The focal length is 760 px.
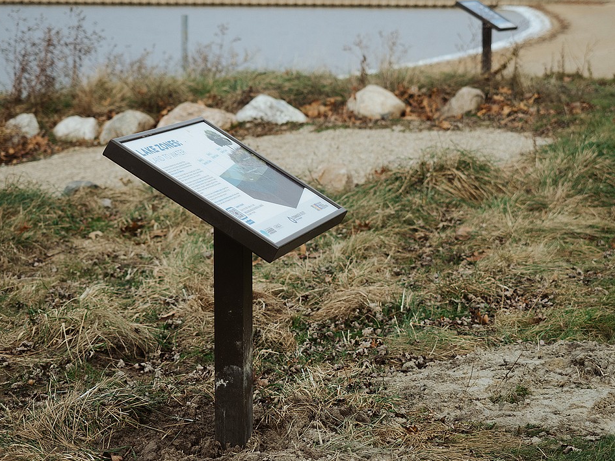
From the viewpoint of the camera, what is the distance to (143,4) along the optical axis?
4193 centimetres

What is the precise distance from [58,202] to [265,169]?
3953mm

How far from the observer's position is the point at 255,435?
3459mm

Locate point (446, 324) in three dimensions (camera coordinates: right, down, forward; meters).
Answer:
(0.85, 0.58, 4.66)

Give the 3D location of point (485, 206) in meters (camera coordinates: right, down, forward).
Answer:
(1.51, -0.20, 6.44)

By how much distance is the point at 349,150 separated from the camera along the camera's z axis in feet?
28.1

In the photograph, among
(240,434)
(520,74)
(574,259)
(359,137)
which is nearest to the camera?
(240,434)

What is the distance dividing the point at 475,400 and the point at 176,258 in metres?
2.66

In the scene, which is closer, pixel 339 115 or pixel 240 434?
pixel 240 434

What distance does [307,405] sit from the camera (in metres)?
3.65

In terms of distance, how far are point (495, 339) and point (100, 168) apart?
556cm

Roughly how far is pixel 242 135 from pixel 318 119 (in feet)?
4.02

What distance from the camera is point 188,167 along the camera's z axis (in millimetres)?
3062

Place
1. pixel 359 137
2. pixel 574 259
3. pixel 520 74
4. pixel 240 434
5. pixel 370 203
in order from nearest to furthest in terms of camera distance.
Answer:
pixel 240 434, pixel 574 259, pixel 370 203, pixel 359 137, pixel 520 74

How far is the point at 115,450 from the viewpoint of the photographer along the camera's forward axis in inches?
131

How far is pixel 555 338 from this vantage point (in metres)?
4.37

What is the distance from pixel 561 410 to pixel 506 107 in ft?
23.1

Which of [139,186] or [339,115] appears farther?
[339,115]

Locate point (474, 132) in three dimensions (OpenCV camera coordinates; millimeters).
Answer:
(2014, -1189, 9147)

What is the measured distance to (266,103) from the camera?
10337mm

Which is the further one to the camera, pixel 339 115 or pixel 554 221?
pixel 339 115

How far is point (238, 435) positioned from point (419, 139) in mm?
6170

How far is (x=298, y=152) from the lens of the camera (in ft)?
28.5
